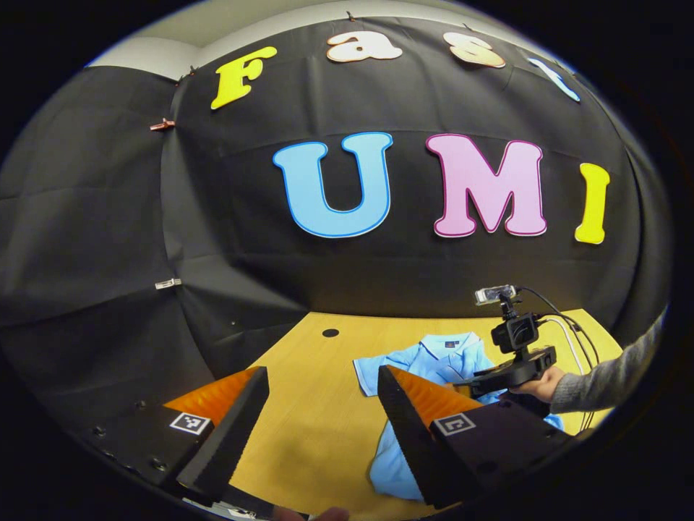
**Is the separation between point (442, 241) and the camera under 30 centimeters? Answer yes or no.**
no

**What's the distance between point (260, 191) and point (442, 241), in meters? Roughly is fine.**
approx. 0.56 meters

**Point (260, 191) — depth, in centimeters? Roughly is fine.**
approx. 64 centimeters

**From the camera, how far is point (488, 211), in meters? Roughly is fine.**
approx. 0.53 meters

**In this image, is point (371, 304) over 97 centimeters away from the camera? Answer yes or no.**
no

